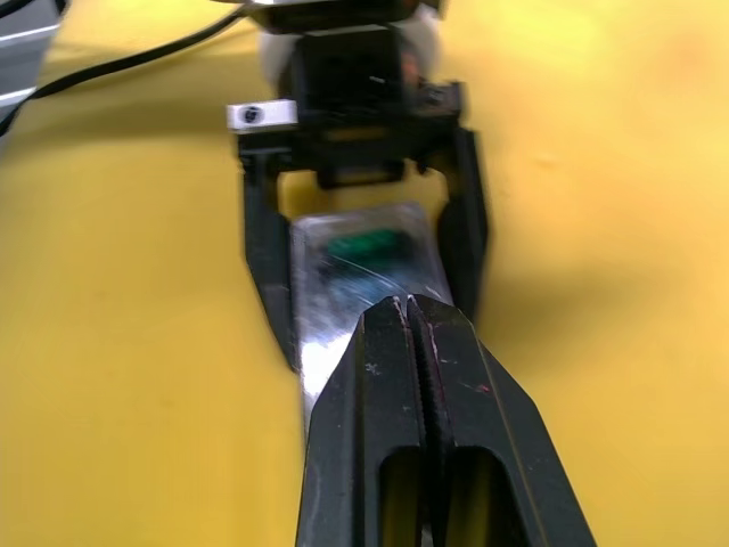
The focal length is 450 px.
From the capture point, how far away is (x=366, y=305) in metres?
0.130

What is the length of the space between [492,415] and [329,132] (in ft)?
0.348

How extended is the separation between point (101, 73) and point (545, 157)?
0.243 m

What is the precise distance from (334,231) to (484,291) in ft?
0.210

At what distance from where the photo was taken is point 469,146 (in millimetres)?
150

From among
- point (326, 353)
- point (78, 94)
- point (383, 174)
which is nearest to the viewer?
point (326, 353)

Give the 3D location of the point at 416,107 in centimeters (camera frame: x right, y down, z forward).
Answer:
(1.6, -5.0, 13.7)

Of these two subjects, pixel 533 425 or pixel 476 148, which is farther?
pixel 476 148

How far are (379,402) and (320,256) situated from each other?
82 mm

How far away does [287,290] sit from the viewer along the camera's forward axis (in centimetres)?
13.7

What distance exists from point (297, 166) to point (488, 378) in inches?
4.69

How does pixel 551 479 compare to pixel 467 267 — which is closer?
pixel 551 479

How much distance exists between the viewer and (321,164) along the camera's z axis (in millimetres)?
162

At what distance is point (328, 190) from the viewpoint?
0.187 metres

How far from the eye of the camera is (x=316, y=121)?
5.35 inches

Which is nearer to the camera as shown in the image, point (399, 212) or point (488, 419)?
point (488, 419)

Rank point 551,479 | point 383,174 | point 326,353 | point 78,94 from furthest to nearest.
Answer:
point 78,94 → point 383,174 → point 326,353 → point 551,479

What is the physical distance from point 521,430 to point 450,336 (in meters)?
0.018

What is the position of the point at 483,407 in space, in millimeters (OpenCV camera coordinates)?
(16, 19, 61)

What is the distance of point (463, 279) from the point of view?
0.450 ft

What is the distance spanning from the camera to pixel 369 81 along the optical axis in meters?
0.135

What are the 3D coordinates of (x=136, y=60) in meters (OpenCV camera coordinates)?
(-0.132, -0.119, 0.249)

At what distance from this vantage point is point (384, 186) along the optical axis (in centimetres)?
18.8
